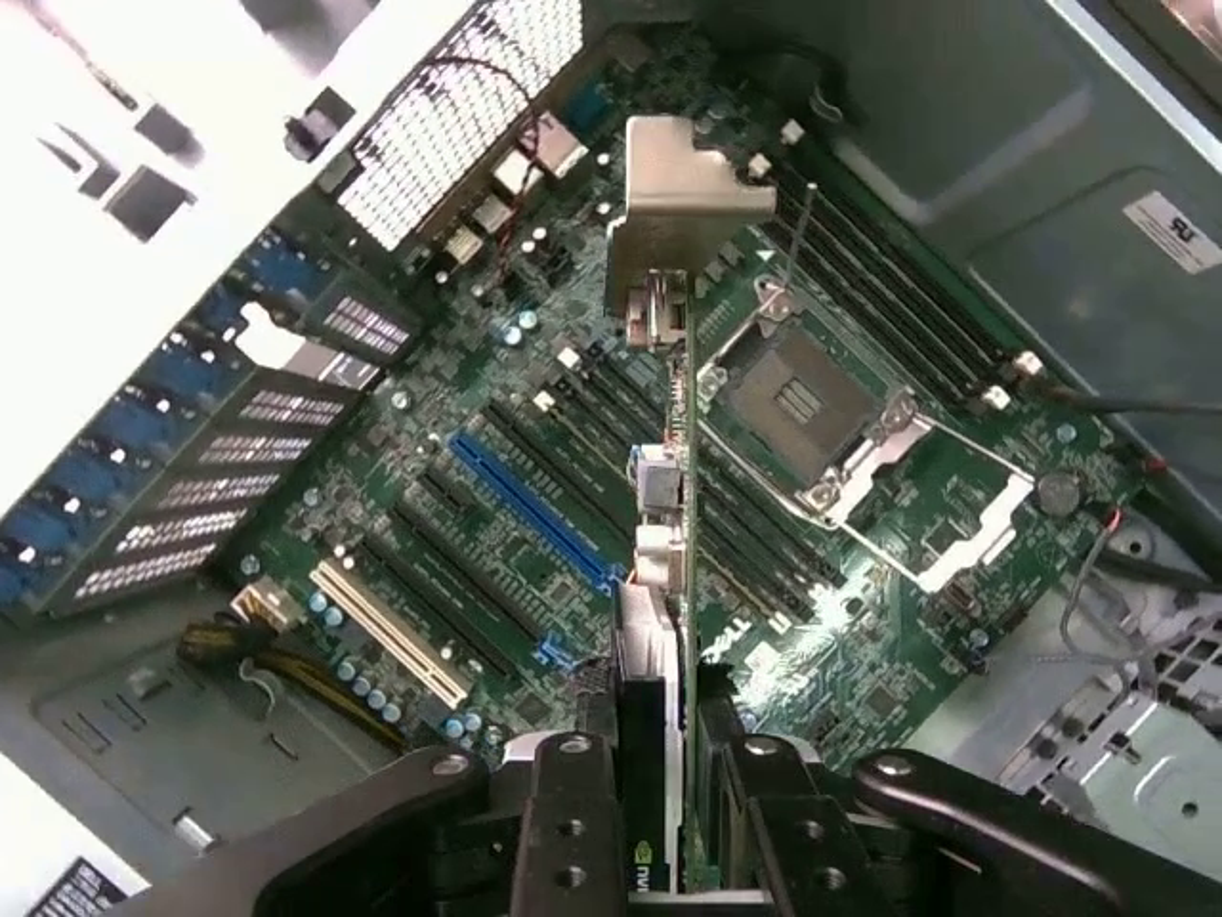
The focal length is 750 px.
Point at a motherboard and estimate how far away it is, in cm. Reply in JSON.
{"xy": [451, 535], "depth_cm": 33.7}
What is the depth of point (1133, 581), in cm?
35.7
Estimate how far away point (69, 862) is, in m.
0.195
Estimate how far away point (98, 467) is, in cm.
21.6
